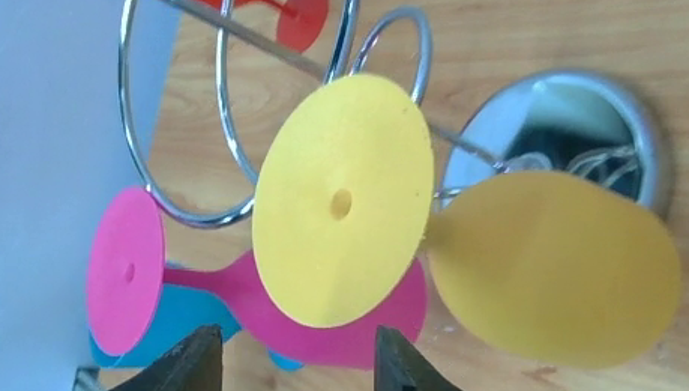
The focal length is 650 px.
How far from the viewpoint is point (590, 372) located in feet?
1.197

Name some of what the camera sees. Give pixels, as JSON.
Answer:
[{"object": "pink glass", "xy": [126, 274]}]

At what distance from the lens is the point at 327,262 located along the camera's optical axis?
0.617 ft

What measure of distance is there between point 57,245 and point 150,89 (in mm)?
241

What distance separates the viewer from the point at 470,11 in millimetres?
490

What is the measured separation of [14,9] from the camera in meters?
0.762

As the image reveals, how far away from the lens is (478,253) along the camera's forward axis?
0.768 feet

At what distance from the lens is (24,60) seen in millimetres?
774

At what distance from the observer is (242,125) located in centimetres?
68.2

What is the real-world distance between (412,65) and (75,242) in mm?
537

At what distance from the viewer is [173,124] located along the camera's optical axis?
79.4cm

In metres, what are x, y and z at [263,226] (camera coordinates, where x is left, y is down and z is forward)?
(0.027, 0.010, 0.211)

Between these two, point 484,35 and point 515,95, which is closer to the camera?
point 515,95

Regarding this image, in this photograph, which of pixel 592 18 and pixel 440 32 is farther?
pixel 440 32

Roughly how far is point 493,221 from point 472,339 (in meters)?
0.210

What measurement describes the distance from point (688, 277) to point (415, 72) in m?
0.258

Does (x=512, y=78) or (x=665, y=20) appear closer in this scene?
(x=665, y=20)

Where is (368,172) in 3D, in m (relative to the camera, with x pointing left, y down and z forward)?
(-0.007, -0.006, 0.185)
